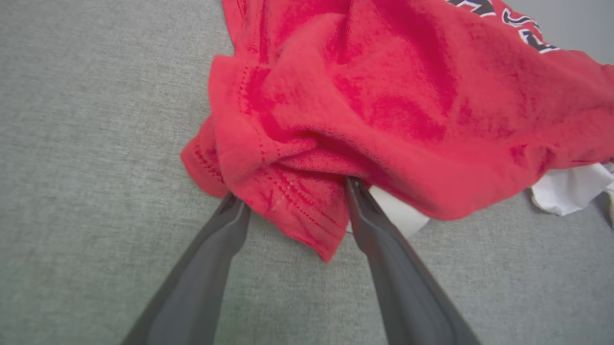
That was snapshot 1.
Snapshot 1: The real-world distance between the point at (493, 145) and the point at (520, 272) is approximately 8 cm.
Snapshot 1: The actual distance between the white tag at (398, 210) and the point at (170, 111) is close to 12 cm.
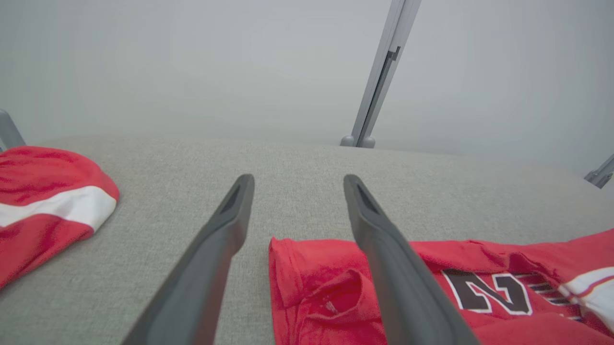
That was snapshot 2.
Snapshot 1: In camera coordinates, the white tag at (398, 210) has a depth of 10 cm.
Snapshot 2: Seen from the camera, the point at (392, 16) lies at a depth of 54 cm.
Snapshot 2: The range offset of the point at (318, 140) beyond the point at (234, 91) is 11 cm.
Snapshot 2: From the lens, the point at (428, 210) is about 29 cm away.
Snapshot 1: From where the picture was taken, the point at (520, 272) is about 13 cm away.
